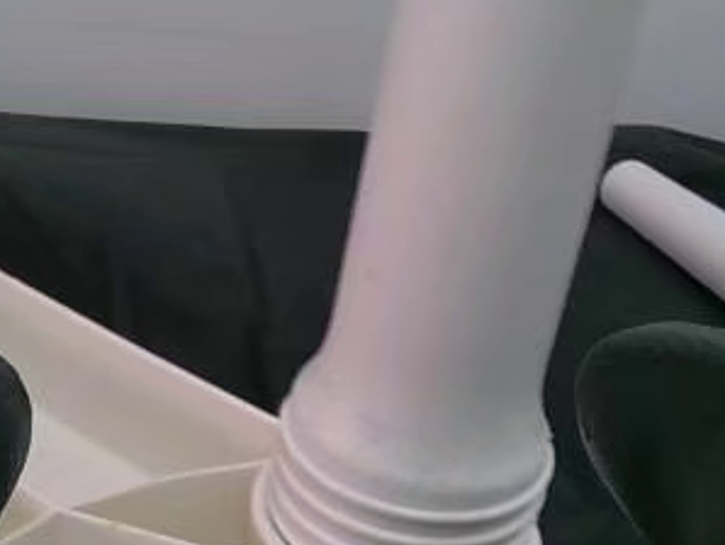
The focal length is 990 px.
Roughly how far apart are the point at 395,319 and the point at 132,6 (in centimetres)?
38.8

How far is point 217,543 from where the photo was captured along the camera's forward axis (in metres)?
0.183

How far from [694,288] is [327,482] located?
1.012 feet

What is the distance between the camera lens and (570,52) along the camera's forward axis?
0.135 metres

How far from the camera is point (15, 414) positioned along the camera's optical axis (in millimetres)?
95

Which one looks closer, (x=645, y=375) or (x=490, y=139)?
(x=645, y=375)

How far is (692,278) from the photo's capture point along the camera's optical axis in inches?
17.40

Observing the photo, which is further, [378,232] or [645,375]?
[378,232]

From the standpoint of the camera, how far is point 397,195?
0.149 meters

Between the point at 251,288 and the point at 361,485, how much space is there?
214 millimetres

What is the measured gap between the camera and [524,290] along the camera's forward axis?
14.7cm

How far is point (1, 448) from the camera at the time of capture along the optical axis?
8.8 centimetres

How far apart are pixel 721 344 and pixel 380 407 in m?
0.071

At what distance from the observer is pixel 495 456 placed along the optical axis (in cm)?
15.8

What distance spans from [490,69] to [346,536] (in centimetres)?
7.8

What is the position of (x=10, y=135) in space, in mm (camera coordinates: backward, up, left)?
(-458, 67, 169)

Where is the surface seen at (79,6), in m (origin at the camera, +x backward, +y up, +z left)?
(-0.486, 0.135, 0.143)

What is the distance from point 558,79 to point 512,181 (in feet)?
0.049

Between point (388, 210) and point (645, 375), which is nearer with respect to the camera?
point (645, 375)

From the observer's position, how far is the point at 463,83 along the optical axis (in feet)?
0.453

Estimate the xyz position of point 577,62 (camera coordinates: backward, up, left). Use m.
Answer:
(-0.136, 0.028, -0.028)
